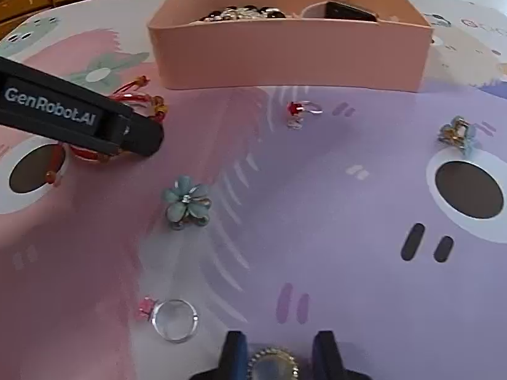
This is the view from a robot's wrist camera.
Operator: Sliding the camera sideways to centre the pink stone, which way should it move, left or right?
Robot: Left.
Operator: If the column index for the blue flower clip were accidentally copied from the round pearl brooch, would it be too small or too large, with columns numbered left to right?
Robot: Too large.
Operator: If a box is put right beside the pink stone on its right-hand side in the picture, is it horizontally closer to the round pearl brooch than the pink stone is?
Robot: Yes.
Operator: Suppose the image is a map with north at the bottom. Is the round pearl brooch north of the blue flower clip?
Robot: Yes.
